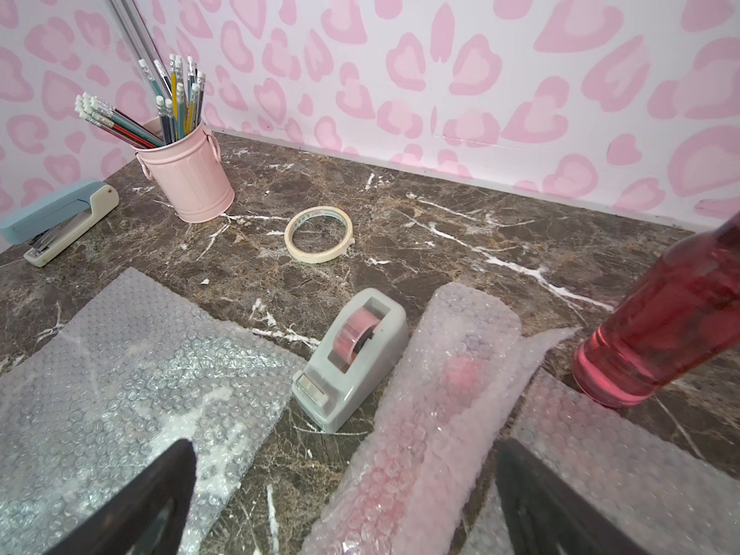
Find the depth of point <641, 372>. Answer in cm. 23 cm
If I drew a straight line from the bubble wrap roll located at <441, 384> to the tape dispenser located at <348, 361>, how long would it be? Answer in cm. 8 cm
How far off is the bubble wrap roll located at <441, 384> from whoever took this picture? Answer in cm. 22 cm
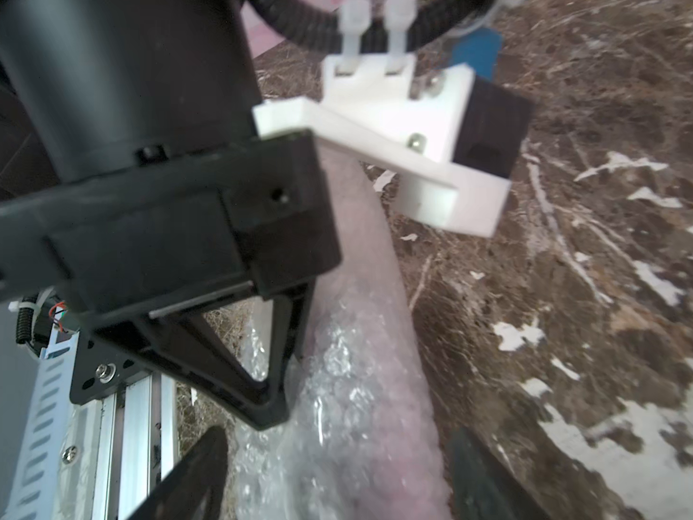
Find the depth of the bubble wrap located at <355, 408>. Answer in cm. 11 cm
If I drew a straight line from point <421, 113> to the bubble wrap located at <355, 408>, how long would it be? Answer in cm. 10 cm
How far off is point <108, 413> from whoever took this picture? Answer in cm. 22 cm
